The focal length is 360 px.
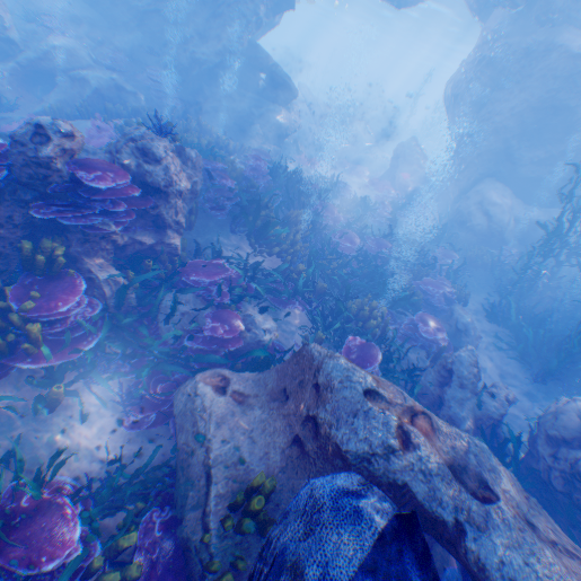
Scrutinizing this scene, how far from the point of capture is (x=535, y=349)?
10.6 metres

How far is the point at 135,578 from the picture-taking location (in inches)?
173

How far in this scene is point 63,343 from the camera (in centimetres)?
572

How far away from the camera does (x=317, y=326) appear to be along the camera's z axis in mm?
8752

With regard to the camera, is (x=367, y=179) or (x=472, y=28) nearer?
(x=367, y=179)

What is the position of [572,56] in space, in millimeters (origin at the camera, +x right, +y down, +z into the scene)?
(11736, -9718, 13693)

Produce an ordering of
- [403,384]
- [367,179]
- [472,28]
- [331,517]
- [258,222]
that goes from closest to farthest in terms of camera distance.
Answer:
[331,517] → [403,384] → [258,222] → [367,179] → [472,28]

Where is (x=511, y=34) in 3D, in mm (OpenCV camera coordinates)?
(10738, -12435, 16105)

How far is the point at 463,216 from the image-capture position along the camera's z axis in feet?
54.9

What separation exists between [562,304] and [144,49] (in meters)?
20.9

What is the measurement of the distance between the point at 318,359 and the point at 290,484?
1617 millimetres

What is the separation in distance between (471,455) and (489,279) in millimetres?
12017

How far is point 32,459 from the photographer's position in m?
5.02

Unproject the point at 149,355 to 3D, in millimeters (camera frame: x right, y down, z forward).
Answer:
(-2454, 1126, 6620)

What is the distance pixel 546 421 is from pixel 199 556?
21.6 ft

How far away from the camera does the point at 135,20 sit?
16.5 metres

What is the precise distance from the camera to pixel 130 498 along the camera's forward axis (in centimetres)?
515

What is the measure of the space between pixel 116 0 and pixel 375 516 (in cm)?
2222

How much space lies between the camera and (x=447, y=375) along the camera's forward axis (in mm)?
7593

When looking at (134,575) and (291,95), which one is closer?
(134,575)

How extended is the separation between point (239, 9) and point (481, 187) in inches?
545

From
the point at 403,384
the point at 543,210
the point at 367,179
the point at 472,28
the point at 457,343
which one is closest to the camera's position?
the point at 403,384
